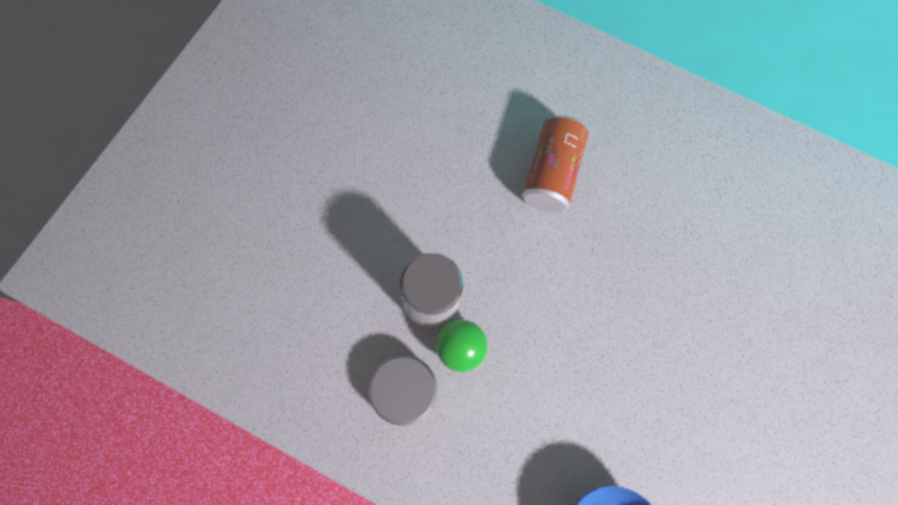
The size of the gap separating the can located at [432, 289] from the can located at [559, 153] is 151 mm.
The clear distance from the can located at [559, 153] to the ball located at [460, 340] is 188 mm.
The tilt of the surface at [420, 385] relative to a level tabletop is 0 deg.
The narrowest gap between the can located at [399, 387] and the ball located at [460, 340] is 16 mm.
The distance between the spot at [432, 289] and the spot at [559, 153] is 263 mm.
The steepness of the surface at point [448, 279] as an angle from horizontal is 0 deg.
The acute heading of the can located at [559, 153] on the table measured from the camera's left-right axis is 73 deg.
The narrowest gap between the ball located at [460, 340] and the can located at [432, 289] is 6 mm.
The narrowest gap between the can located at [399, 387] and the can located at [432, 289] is 43 mm.
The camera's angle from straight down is 16 deg.
